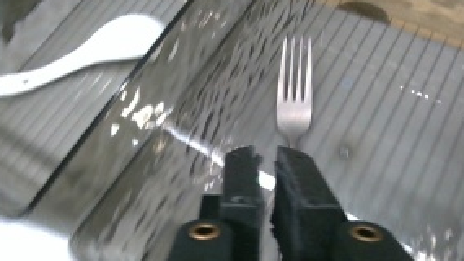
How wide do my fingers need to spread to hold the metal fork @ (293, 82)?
2.3 cm.
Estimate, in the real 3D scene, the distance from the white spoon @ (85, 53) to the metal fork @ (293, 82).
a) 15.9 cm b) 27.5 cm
a)
